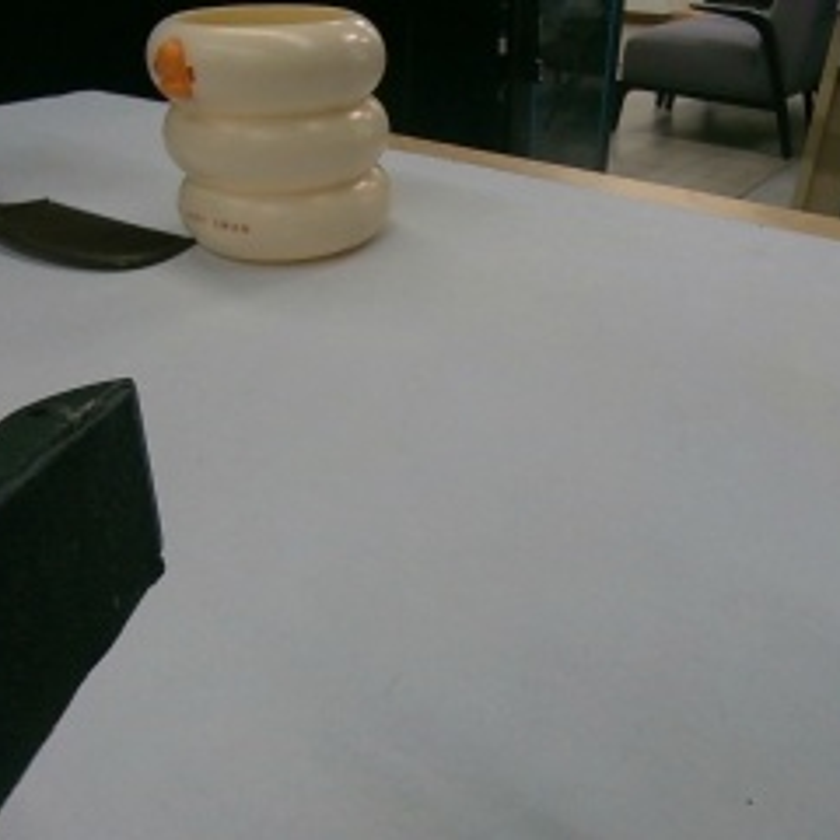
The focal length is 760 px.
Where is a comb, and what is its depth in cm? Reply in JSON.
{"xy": [71, 232], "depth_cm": 37.9}
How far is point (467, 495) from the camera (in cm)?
21.5
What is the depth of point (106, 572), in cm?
8.1
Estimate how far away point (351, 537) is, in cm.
20.0
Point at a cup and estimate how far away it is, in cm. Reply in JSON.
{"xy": [274, 131], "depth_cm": 31.9}
